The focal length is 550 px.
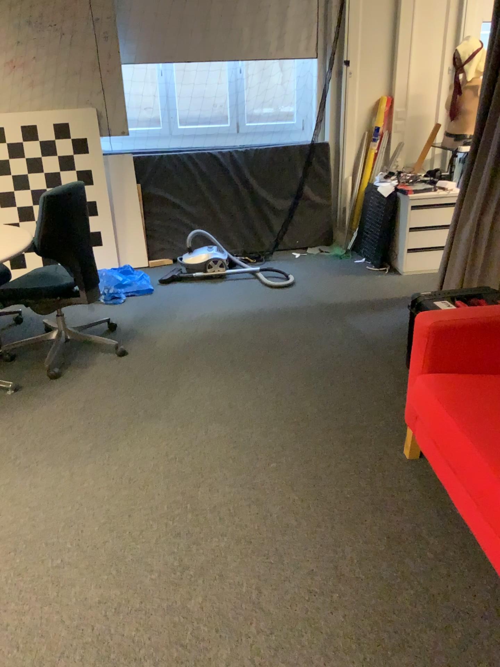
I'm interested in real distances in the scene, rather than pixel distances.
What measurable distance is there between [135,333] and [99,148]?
1817 millimetres

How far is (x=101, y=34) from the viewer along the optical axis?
415 cm

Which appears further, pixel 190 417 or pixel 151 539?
pixel 190 417

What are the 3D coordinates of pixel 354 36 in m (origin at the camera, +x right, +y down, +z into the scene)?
(0.85, -2.33, 4.45)

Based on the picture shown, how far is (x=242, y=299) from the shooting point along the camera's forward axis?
393 cm

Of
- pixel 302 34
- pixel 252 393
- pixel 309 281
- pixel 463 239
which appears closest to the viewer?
pixel 252 393

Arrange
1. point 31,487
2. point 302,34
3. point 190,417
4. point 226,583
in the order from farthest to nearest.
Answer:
1. point 302,34
2. point 190,417
3. point 31,487
4. point 226,583

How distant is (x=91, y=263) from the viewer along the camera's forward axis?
9.93ft

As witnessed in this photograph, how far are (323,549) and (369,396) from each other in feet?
3.33

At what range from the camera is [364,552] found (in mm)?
1833

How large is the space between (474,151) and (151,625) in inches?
112

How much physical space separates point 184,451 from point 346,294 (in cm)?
202

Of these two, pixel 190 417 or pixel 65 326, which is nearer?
pixel 190 417

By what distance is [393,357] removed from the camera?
3.09 m

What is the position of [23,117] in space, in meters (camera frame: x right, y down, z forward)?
(-1.74, -1.61, 4.28)

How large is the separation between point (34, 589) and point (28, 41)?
388cm

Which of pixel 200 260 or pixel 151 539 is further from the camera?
pixel 200 260

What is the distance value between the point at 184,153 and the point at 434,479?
3564 mm

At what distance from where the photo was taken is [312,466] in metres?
2.25

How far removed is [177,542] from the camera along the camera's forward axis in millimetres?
1904

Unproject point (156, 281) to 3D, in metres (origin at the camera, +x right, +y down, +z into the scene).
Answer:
(-0.71, -0.34, 4.25)

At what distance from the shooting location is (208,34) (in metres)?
4.41

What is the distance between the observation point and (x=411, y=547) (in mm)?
1848
